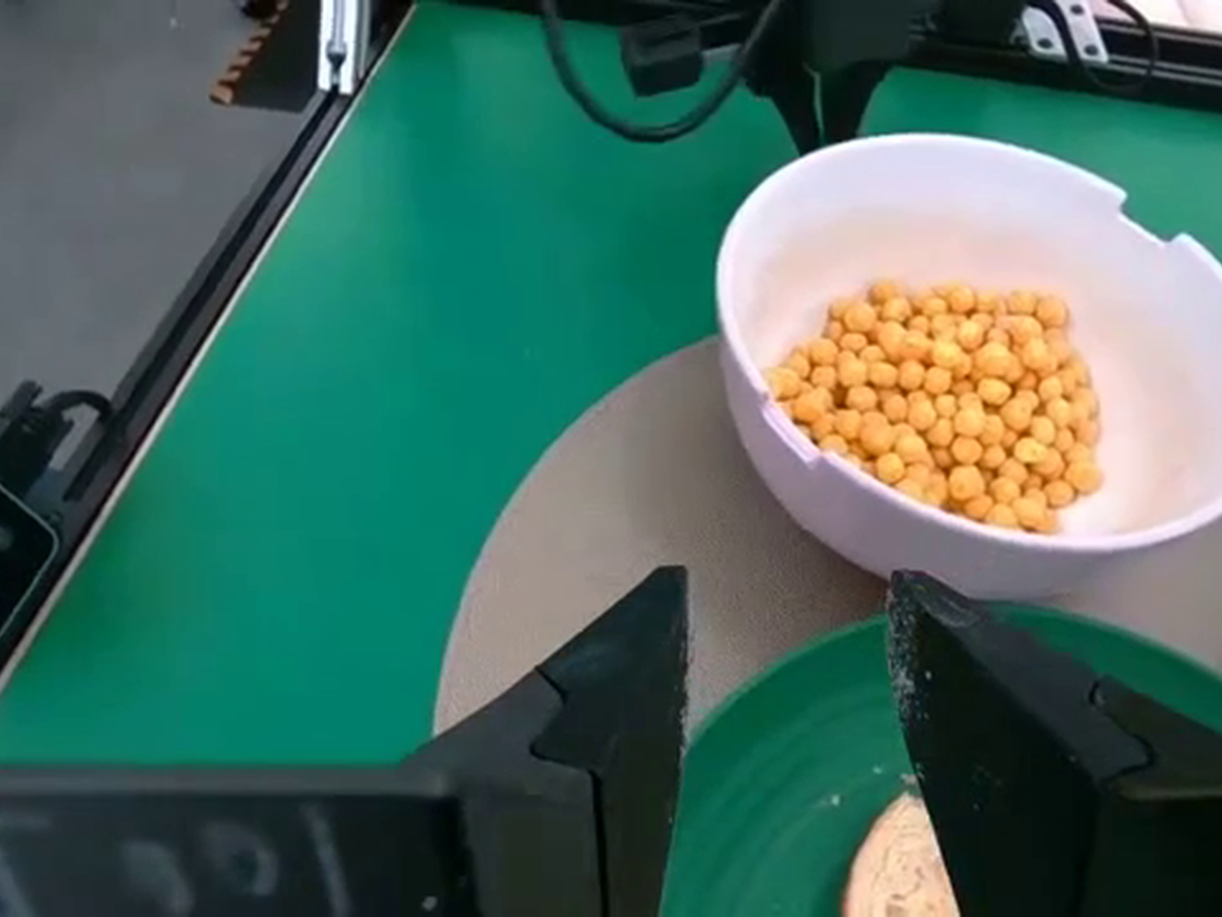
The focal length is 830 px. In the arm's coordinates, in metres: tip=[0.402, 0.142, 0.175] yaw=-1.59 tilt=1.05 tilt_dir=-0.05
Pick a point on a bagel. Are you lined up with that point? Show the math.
Bagel: at (905, 864)
Spot straight below the gripper: (714, 884)
Offset right in the image ≈ 0.053 m
Offset up in the image ≈ 0.003 m
Image right, in the arm's axes = (cos(yaw), sin(yaw)) = (cos(-1.59), sin(-1.59)) = (-0.019, -1.000)
Image up, in the arm's axes = (-sin(yaw), cos(yaw)) = (1.000, -0.019)
Move = offset right × image right + offset up × image up = 0.053 × (-0.019, -1.000) + 0.003 × (1.000, -0.019) = (0.002, -0.053) m
New position = tip + move = (0.402, 0.142) + (0.002, -0.053) = (0.404, 0.089) m
Distance to move = √(0.002² + (-0.053)²) = 0.053 m
Lined up (within 0.02 m)? 0.053 ≥ 0.02, so no
